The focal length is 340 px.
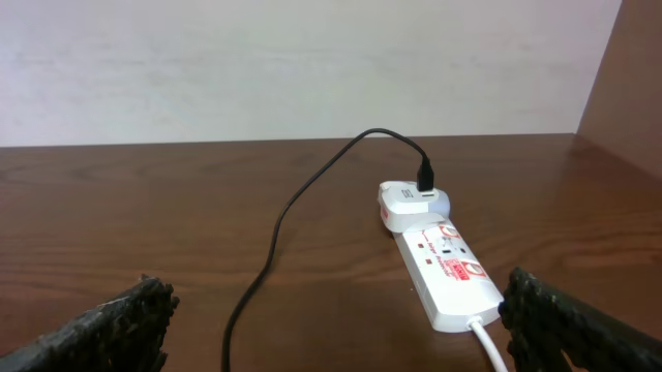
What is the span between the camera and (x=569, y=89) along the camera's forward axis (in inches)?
24.81

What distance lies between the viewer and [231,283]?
32.0cm

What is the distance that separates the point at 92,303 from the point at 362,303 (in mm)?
242

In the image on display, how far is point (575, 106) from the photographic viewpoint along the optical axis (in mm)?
649

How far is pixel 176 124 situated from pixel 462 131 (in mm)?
536

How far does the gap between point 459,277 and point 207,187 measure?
346mm

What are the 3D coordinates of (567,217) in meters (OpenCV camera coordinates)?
(0.298, 0.042, 0.414)

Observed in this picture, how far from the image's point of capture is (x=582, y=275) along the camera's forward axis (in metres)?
0.33

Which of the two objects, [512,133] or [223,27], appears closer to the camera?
[223,27]

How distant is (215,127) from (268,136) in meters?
0.10

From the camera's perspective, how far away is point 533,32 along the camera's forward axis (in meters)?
0.57

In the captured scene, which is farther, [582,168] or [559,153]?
[559,153]

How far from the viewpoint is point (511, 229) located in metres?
0.39

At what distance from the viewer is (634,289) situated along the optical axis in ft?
1.04

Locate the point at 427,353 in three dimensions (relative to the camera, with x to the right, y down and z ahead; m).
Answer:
(0.078, 0.132, 0.259)

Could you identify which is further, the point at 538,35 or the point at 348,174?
the point at 538,35

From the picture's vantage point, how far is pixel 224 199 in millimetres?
444

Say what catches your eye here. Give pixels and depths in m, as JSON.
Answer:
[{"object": "white adapter", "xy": [409, 200], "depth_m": 0.346}, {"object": "socket", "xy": [445, 274], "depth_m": 0.297}]
